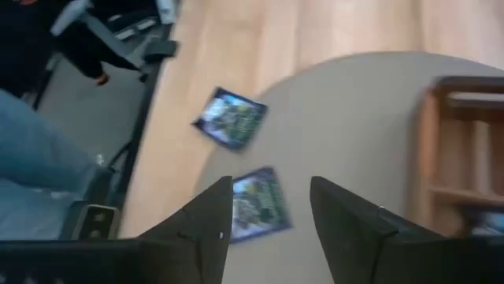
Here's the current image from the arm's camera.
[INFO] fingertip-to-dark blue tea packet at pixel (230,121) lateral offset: left 3 cm
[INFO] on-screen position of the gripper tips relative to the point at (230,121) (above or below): below
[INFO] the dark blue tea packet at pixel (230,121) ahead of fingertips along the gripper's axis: 19 cm
